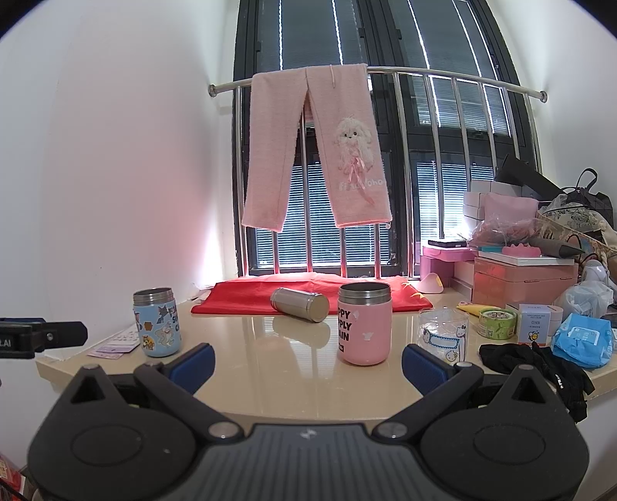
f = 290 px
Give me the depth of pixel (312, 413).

Approx. 0.307 meters

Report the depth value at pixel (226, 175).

Approx. 1.180 meters

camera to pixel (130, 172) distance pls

Approx. 0.622 meters

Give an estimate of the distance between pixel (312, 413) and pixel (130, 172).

Approx. 0.725 meters

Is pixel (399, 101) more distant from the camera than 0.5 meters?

Yes

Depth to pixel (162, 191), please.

Approx. 0.780 meters

